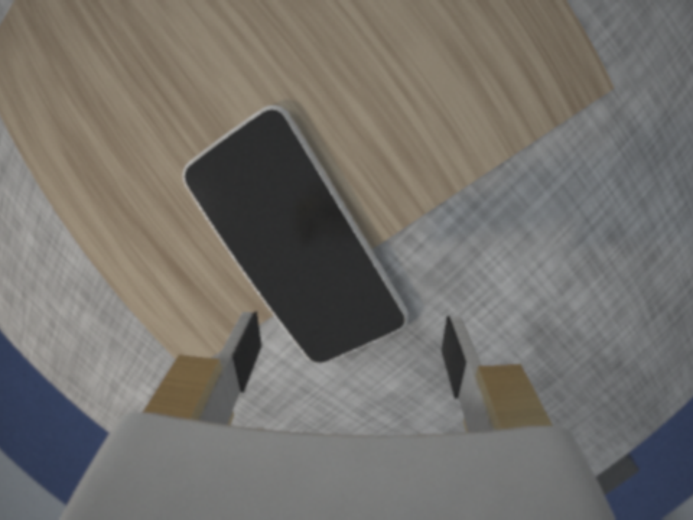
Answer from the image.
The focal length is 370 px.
In this picture, how far from the camera is the phone at [295, 237]?
about 19.6 centimeters
In this picture, how far from the camera is the point at [575, 165]?
about 17.8 centimeters
In this picture, how far from the camera is the point at [233, 252]?
about 20.2 centimeters
